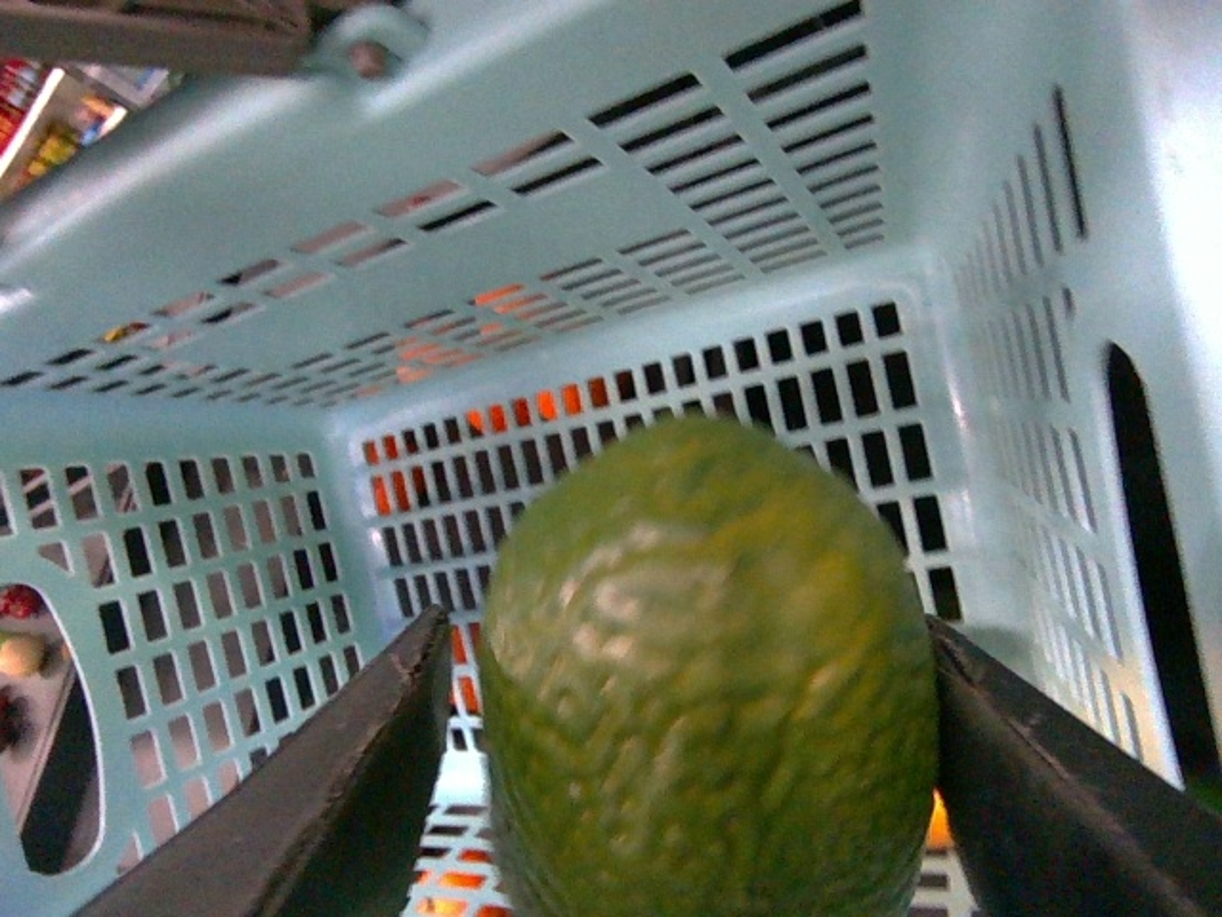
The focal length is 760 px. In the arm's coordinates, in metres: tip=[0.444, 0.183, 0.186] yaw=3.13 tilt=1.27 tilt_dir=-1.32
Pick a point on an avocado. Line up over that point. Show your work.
Avocado: at (707, 652)
Where the gripper would land: (671, 638)
Error right in the image ≈ 0.017 m
Error up in the image ≈ -0.014 m
Image right, in the arm's axes = (cos(yaw), sin(yaw)) = (cos(3.13), sin(3.13)) = (-1.000, 0.012)
Image up, in the arm's axes = (-sin(yaw), cos(yaw)) = (-0.012, -1.000)
Move = error right × image right + error up × image up = 0.017 × (-1.000, 0.012) + (-0.014) × (-0.012, -1.000) = (-0.017, 0.014) m
New position = tip + move = (0.444, 0.183) + (-0.017, 0.014) = (0.427, 0.197) m
Distance to move = √((-0.017)² + 0.014²) = 0.022 m
Lined up before moving (within 0.02 m)? 0.022 ≥ 0.02, so no
